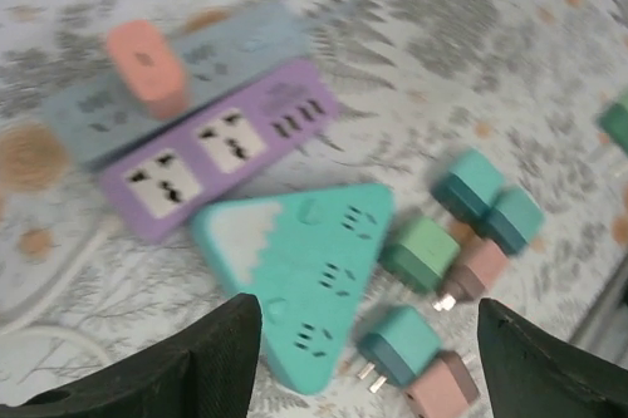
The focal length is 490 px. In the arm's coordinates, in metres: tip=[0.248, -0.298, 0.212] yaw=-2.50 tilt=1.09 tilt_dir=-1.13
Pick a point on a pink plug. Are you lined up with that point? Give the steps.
Pink plug: at (481, 262)
Spot straight below the gripper: (275, 321)
Gap right in the image ~ 0.148 m
Gap up in the image ~ 0.043 m
Image right, in the arm's axes = (cos(yaw), sin(yaw)) = (cos(-2.50), sin(-2.50)) = (-0.801, -0.598)
Image up, in the arm's axes = (-sin(yaw), cos(yaw)) = (0.598, -0.801)
Move = gap right * image right + gap up * image up = 0.148 * (-0.801, -0.598) + 0.043 * (0.598, -0.801) = (-0.093, -0.123) m
Goal = tip + move = (0.248, -0.298) + (-0.093, -0.123) = (0.155, -0.421) m
Distance to move = sqrt((-0.093)**2 + (-0.123)**2) = 0.154 m
Lined up (within 0.02 m)? 0.154 >= 0.02, so no
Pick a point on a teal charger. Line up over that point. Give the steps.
Teal charger: at (299, 250)
Spot straight below the gripper: (275, 321)
Gap right in the image ~ 0.014 m
Gap up in the image ~ 0.045 m
Image right, in the arm's axes = (cos(yaw), sin(yaw)) = (cos(-2.50), sin(-2.50)) = (-0.801, -0.598)
Image up, in the arm's axes = (-sin(yaw), cos(yaw)) = (0.598, -0.801)
Move = gap right * image right + gap up * image up = 0.014 * (-0.801, -0.598) + 0.045 * (0.598, -0.801) = (0.016, -0.044) m
Goal = tip + move = (0.248, -0.298) + (0.016, -0.044) = (0.264, -0.342) m
Distance to move = sqrt(0.016**2 + (-0.044)**2) = 0.047 m
Already lined up (within 0.02 m)? 0.047 >= 0.02, so no
